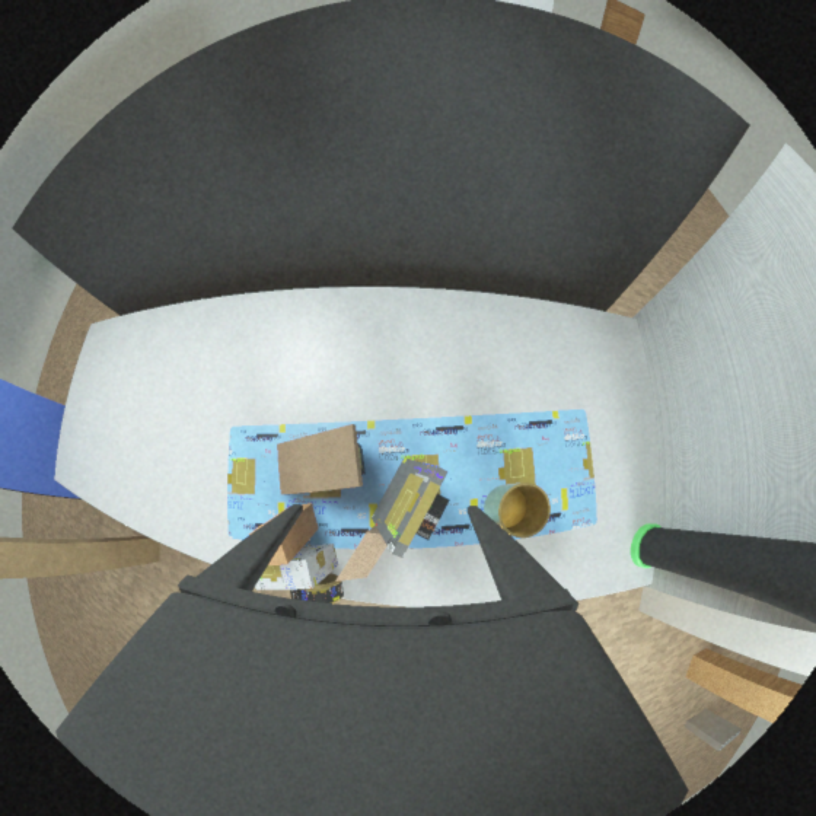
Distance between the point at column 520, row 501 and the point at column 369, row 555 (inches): 10.2in
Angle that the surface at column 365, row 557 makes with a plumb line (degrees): 22°
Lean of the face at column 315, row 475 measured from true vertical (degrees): 67°
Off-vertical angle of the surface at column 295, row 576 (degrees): 90°
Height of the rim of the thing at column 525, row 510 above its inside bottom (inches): 3.6in
